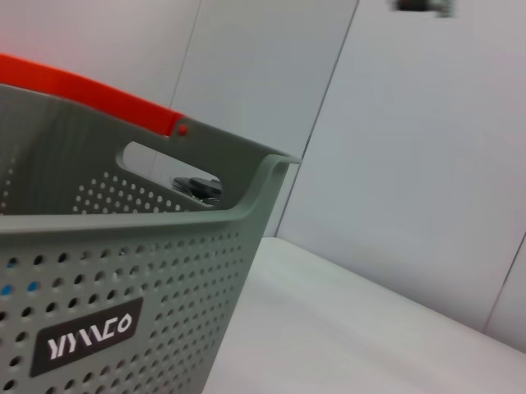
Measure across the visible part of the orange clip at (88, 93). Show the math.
Real size ≈ 2.3 cm
Opposite edges: (85, 104), (93, 79)
Size in the image = √((93 − 85)² + (104 − 79)²) = 26 px
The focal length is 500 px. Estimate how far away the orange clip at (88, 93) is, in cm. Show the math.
Distance from the camera = focal length × real size / size in the image = 500 × 2.3 / 26 = 44.2 cm
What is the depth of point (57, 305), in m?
0.194
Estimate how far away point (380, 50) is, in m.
0.875
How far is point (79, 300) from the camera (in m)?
0.203
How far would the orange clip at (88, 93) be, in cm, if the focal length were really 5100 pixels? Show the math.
Distance from the camera = focal length × real size / size in the image = 5100 × 2.3 / 26 = 451.2 cm
